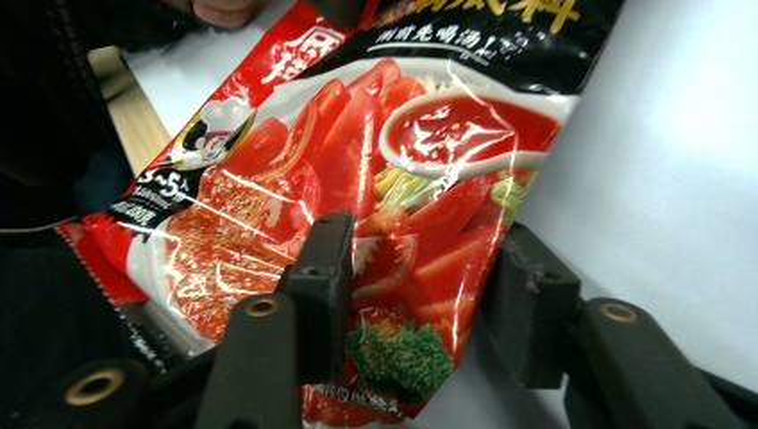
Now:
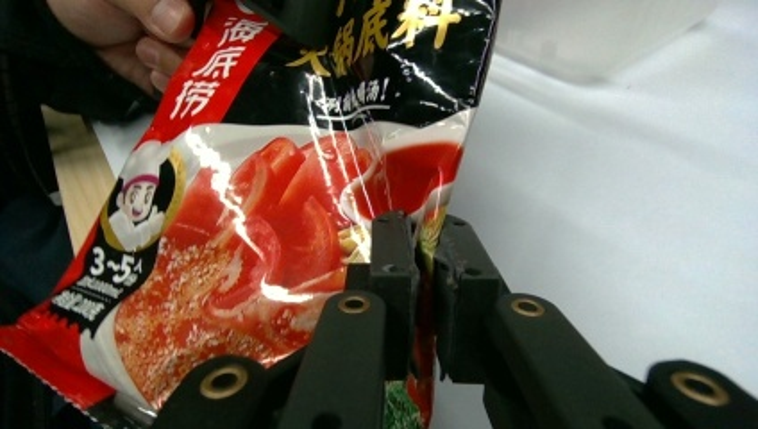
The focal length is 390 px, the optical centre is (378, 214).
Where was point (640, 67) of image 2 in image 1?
out of view
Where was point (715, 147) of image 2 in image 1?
out of view
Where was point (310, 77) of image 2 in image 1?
out of view
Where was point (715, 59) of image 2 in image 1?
out of view
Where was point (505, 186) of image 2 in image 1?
hidden
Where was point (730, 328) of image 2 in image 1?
out of view
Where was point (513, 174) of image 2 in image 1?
hidden
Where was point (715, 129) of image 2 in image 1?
out of view
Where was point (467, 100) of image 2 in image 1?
moved
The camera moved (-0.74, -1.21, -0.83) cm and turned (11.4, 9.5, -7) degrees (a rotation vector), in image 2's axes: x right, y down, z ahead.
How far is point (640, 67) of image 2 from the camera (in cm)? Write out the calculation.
In image 1: out of view, so can't triangulate
Depth by eye ~ 22.7 cm
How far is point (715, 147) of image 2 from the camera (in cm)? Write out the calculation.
In image 1: out of view, so can't triangulate
Depth by eye ~ 17.5 cm
